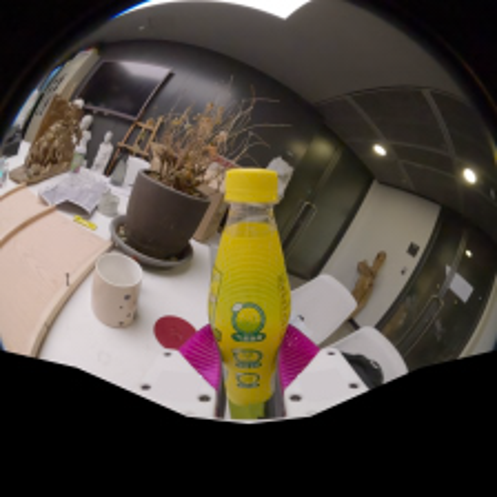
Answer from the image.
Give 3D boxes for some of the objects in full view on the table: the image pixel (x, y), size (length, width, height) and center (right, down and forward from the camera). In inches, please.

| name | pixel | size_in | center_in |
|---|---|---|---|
| white speckled cup | [116, 278] | [3.6, 3.3, 3.7] | [-8.8, 2.8, 10.2] |

